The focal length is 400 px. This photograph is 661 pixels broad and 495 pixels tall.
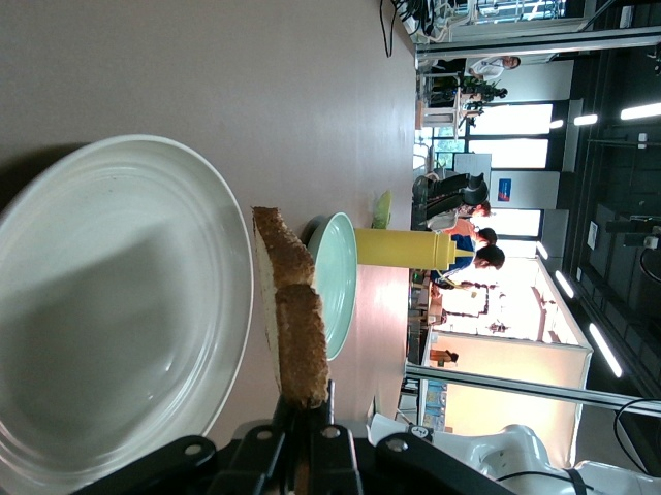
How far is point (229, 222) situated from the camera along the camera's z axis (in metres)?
0.295

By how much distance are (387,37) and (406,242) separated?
53.3cm

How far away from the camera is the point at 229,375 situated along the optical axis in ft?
0.983

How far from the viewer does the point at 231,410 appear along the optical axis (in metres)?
0.351

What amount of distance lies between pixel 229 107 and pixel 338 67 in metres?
0.310

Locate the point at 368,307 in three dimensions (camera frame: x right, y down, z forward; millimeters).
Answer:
(74, 121, 866)

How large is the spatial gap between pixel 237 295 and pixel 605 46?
139.6 centimetres

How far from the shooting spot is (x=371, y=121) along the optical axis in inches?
31.33

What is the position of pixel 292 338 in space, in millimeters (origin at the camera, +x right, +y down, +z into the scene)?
(-14, 30, 138)

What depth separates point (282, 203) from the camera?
427 mm

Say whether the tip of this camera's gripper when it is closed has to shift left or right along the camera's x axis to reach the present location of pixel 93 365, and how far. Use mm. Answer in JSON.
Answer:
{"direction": "left", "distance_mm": 113}

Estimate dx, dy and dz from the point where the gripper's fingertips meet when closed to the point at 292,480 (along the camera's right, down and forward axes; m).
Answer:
(-0.003, 0.010, -0.038)

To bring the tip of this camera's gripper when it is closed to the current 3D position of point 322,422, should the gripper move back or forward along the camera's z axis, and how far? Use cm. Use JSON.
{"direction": "back", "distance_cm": 3.7}

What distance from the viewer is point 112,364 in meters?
0.214

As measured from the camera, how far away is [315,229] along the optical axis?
52.5 cm

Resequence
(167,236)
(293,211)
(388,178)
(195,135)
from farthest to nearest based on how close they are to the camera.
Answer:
1. (388,178)
2. (293,211)
3. (195,135)
4. (167,236)

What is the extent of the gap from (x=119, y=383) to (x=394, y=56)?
0.987 metres

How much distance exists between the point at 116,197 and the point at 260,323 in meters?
0.214

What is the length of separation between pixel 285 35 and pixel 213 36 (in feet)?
0.448

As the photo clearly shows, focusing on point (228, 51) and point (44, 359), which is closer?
point (44, 359)

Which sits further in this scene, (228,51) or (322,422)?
(228,51)

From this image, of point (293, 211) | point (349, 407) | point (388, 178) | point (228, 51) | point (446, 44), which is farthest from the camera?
point (446, 44)

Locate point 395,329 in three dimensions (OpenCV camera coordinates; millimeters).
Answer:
(192, 245, 1262)

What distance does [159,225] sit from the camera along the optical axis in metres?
0.244

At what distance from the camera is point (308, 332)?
138 mm

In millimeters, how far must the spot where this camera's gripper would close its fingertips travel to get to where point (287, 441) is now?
39

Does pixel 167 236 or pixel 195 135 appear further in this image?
pixel 195 135
